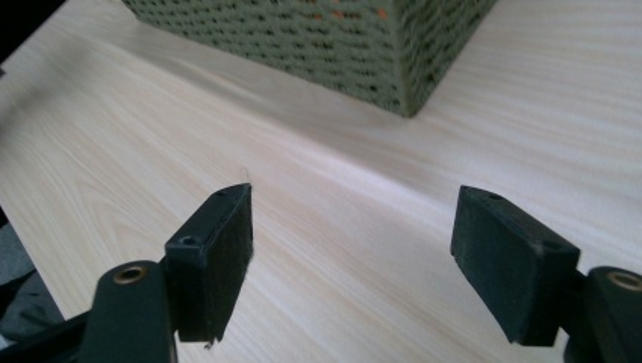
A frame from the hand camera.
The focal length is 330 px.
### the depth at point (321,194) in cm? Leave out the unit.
21

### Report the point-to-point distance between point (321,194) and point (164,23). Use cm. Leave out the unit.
28

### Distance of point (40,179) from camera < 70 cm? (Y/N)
Y

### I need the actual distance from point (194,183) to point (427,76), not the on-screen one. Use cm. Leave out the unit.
18

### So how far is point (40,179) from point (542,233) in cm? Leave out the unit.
42

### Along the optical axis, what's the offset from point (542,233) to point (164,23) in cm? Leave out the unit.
28

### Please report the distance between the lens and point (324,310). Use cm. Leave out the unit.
18

